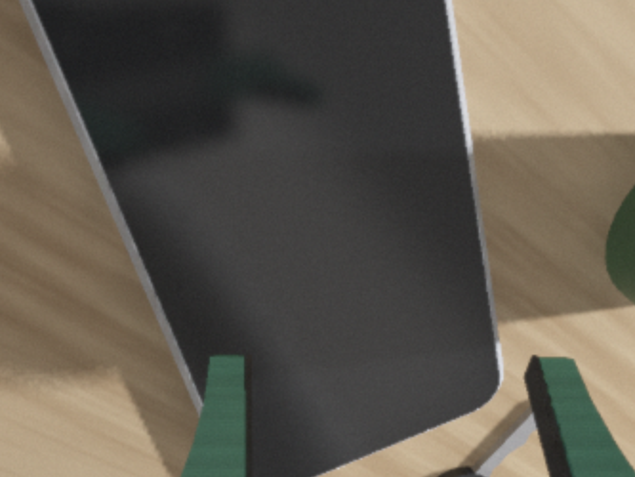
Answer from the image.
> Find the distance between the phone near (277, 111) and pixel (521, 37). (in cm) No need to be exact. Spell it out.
six centimetres
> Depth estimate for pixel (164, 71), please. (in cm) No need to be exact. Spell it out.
seventeen centimetres
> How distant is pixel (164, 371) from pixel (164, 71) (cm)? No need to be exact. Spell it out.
eight centimetres
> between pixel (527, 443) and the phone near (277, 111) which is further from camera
pixel (527, 443)
